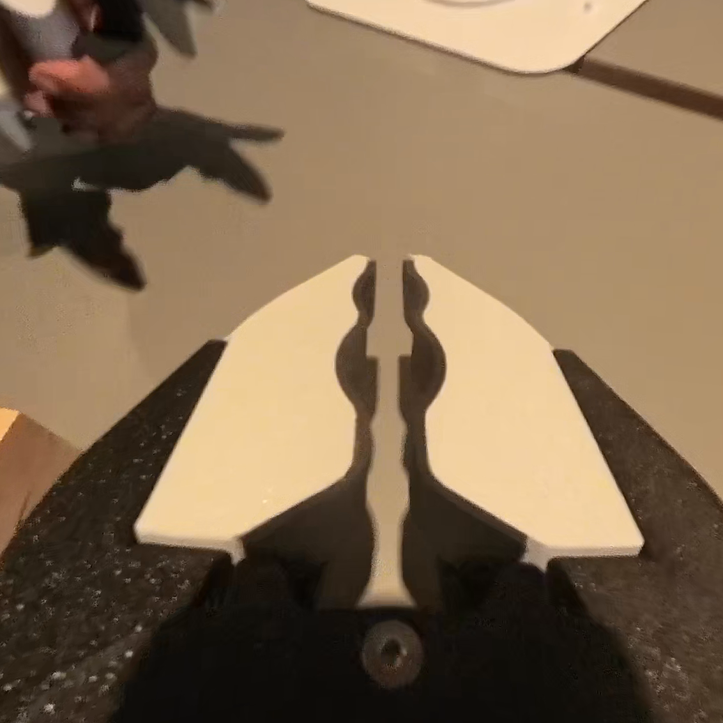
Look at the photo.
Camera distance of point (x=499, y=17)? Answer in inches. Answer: approx. 12.0in
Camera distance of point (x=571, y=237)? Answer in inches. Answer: approx. 8.4in
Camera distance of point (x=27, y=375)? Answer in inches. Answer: approx. 8.8in
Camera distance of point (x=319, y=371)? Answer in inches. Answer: approx. 3.5in
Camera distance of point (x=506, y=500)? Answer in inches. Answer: approx. 2.7in
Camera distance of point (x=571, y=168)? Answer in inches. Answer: approx. 9.2in
